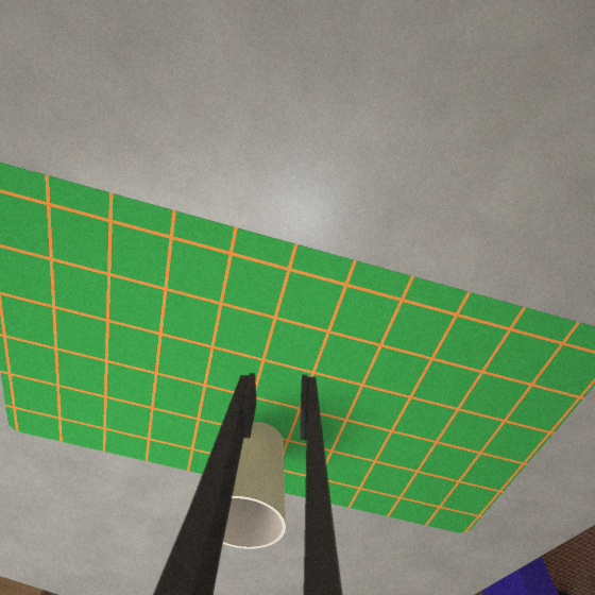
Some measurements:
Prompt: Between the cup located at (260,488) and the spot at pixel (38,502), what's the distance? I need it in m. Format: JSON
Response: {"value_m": 0.377}

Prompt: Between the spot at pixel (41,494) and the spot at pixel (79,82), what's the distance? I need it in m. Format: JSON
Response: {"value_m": 0.513}

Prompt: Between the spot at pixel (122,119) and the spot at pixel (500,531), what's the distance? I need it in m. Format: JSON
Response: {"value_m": 0.608}

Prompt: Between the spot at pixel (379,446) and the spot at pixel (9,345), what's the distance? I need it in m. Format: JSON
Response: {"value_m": 0.402}

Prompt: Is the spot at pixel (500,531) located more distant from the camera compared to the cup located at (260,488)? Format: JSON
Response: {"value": true}

